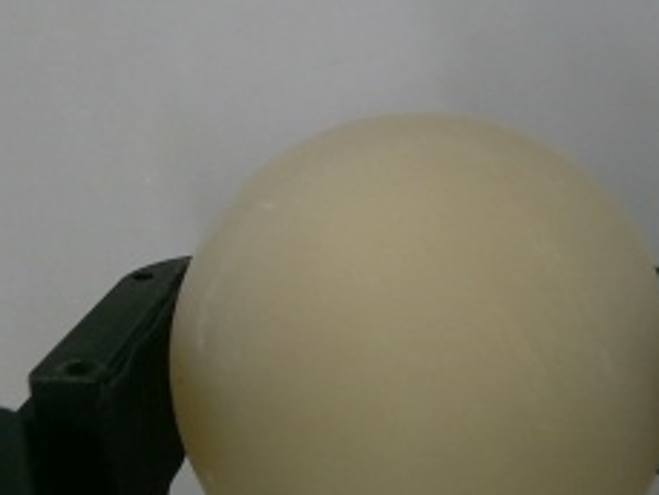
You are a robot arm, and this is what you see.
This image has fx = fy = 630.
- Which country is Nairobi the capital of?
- Nairobi is the capital of Kenya.
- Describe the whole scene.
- A smooth, rounded cream-colored object fills much of the view, with its lower part cut off by the frame. A dark gripper finger is on its left, and a sliver of something dark shows at the right edge. The background is a plain, pale grey surface.
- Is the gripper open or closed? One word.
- Open
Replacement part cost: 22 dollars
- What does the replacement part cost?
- The replacement part costs 22 dollars.
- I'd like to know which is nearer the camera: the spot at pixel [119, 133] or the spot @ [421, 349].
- The spot @ [421, 349]
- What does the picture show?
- The picture shows a smooth, round cream-colored object beside a dark gripper finger, against a plain grey background.
